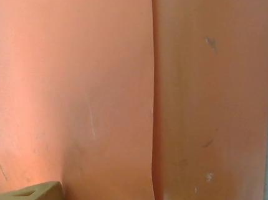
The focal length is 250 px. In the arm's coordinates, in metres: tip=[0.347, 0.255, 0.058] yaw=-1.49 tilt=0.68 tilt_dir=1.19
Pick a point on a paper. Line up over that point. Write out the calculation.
Paper: at (213, 82)
Where the gripper would land: (170, 193)
Offset right in the picture ~ 0.019 m
Offset up in the picture ~ 0.044 m
Picture right, in the arm's axes = (cos(yaw), sin(yaw)) = (cos(-1.49), sin(-1.49)) = (0.081, -0.997)
Picture up, in the arm's axes = (-sin(yaw), cos(yaw)) = (0.997, 0.081)
Move = offset right * picture right + offset up * picture up = 0.019 * (0.081, -0.997) + 0.044 * (0.997, 0.081) = (0.045, -0.015) m
Target = tip + move = (0.347, 0.255) + (0.045, -0.015) = (0.392, 0.240) m
Length of the move = sqrt(0.045**2 + (-0.015)**2) = 0.047 m
Already lined up (within 0.02 m)? 0.047 >= 0.02, so no
